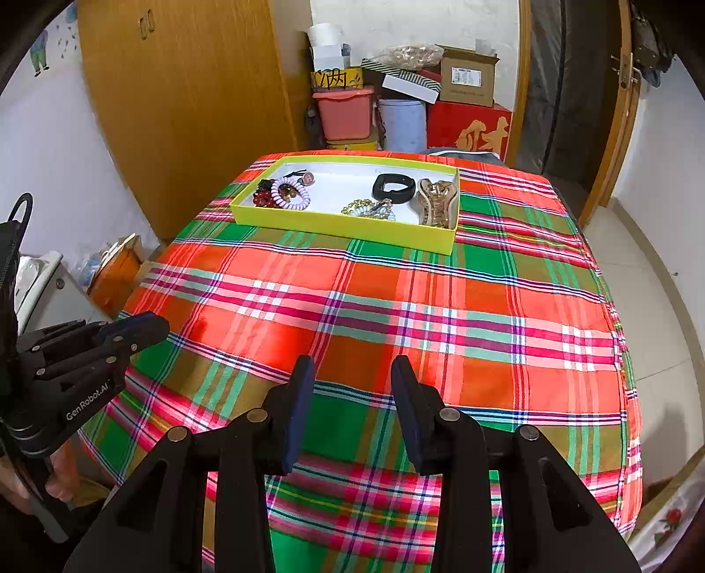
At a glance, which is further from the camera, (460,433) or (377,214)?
(377,214)

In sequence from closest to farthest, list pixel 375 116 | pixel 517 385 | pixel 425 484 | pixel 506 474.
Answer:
1. pixel 506 474
2. pixel 425 484
3. pixel 517 385
4. pixel 375 116

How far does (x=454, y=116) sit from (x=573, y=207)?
99.4 centimetres

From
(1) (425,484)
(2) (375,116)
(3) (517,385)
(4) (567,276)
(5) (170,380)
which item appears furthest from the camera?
(2) (375,116)

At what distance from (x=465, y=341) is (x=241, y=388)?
18.4cm

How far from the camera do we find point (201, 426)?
0.576 feet

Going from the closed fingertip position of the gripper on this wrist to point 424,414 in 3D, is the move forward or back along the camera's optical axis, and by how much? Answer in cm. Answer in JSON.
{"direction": "back", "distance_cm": 5.1}

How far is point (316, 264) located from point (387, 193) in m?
0.131

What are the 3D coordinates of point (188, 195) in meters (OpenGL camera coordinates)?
(-0.638, 0.395, -0.882)

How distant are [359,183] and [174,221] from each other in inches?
40.08

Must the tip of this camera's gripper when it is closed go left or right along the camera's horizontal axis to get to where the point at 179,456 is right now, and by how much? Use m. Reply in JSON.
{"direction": "left", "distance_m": 0.047}

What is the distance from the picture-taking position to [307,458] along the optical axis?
16.0 centimetres

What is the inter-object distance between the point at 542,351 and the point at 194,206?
115.8cm

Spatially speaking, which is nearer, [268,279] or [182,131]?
[268,279]

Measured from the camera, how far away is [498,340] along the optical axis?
201 millimetres

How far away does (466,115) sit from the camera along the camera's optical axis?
882 millimetres

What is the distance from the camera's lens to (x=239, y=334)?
22.9cm

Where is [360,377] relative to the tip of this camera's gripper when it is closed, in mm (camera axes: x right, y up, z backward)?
(6, -24, -67)

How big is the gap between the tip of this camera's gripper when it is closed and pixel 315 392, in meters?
0.076

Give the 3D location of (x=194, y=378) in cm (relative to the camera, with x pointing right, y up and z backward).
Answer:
(-13.7, -7.3, -20.3)

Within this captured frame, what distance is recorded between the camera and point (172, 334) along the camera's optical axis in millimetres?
235

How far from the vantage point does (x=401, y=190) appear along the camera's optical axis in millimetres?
316

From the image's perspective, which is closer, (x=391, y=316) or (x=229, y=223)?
(x=391, y=316)

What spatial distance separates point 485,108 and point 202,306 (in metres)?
1.235

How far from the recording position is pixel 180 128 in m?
0.649

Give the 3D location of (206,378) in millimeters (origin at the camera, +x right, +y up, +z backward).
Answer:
(-124, -71, -204)

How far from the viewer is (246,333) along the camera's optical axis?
23.0 cm
